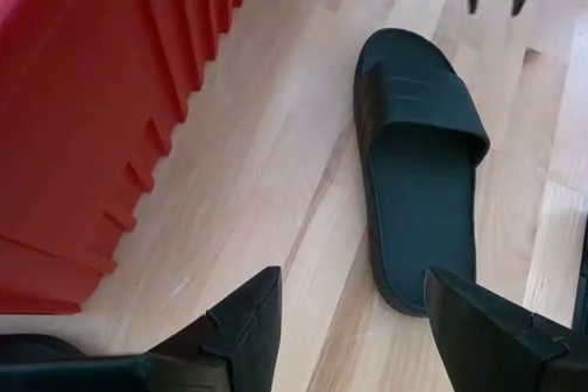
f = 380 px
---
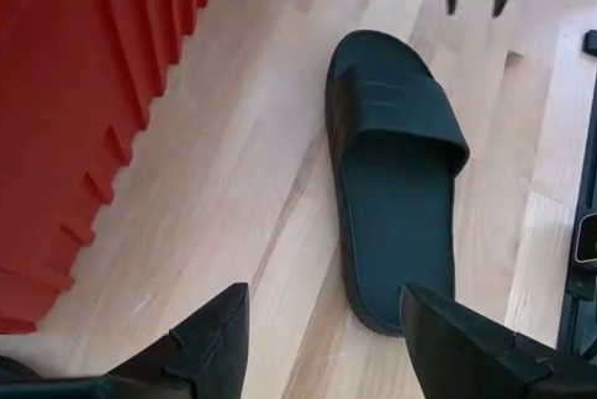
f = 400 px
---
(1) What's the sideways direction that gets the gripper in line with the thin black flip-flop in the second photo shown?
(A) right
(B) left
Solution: A
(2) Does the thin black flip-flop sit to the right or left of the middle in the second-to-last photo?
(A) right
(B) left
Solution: A
